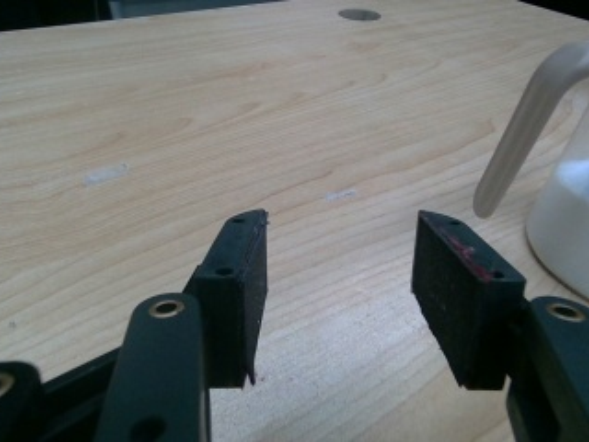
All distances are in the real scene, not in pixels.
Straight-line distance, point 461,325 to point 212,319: 4.9 centimetres.
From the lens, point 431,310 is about 9.4 centimetres away.
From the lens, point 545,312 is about 6.5 centimetres away.
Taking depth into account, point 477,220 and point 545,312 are 21.0 centimetres apart.
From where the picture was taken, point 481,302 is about 7.1 centimetres away.
